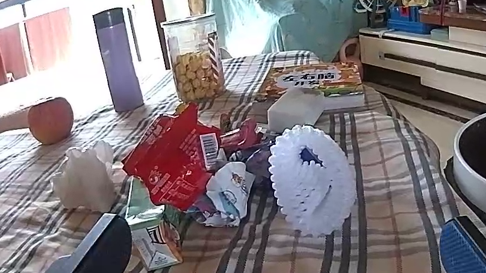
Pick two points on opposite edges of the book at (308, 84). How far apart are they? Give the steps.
Actual size ≈ 16.0 cm
Opposite edges: (262, 84), (362, 84)
Apparent size = 362 − 262 = 100 px
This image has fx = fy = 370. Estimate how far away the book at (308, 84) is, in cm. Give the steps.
Distance = focal length × actual size / apparent size = 370 × 16.0 / 100 = 59.2 cm
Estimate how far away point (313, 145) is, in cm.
26.9
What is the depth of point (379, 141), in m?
0.387
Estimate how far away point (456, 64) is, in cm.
152.7
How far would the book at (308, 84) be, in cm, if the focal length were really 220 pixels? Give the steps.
Distance = focal length × actual size / apparent size = 220 × 16.0 / 100 = 35.2 cm
